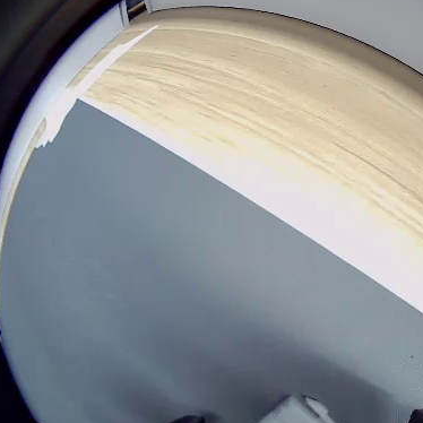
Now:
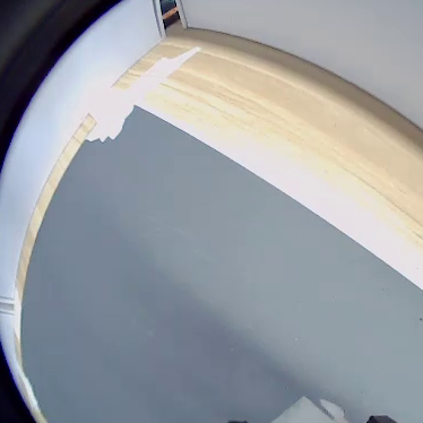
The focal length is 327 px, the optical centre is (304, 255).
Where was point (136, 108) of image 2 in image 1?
[78, 102]
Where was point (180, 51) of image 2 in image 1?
[138, 33]
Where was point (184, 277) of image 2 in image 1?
[101, 332]
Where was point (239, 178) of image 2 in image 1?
[169, 173]
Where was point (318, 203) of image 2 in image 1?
[298, 208]
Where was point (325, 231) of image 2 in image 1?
[311, 260]
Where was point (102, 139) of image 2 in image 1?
[44, 145]
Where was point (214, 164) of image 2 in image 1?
[139, 157]
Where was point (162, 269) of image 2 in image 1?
[78, 317]
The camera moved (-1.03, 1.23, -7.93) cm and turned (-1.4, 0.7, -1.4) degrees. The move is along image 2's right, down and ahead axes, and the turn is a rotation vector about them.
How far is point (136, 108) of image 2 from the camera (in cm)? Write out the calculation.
Same point in image 1: (78, 102)
Lens distortion: too large to triangulate
Estimated depth: about 18.2 cm
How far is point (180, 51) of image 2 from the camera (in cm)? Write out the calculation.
Same point in image 1: (138, 33)
Lens distortion: too large to triangulate
Estimated depth: about 19.3 cm
